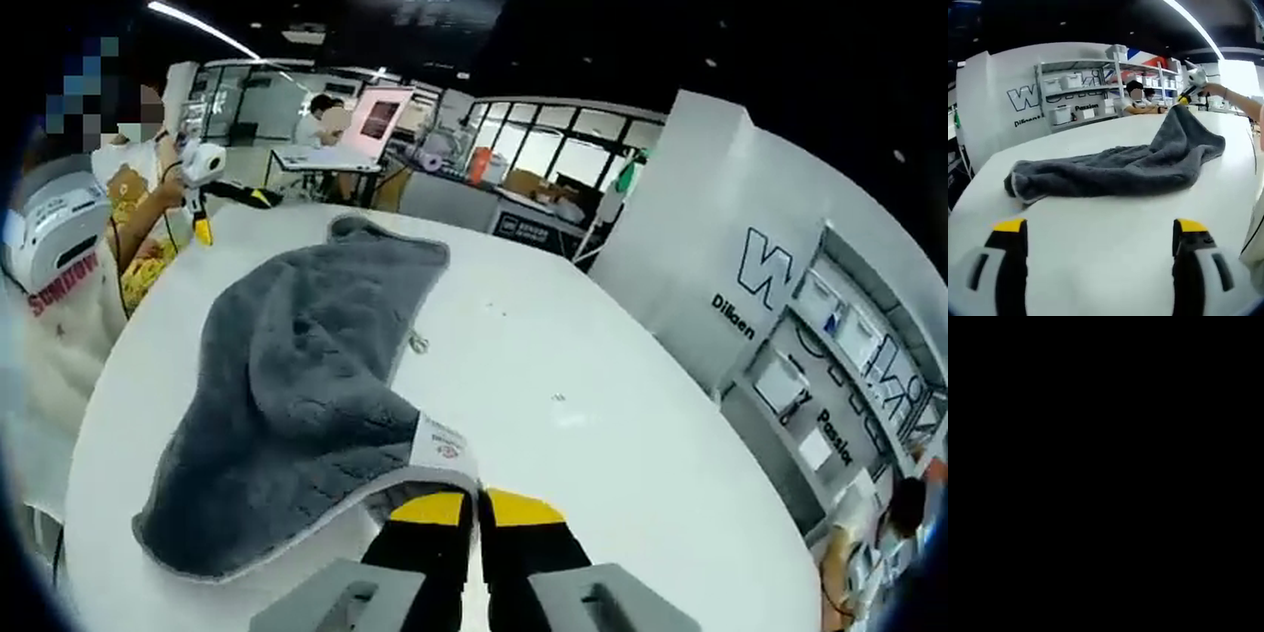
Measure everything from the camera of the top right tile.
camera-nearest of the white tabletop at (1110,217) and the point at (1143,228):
The point at (1143,228)
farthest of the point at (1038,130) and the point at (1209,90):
The point at (1038,130)
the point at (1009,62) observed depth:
174.1 centimetres
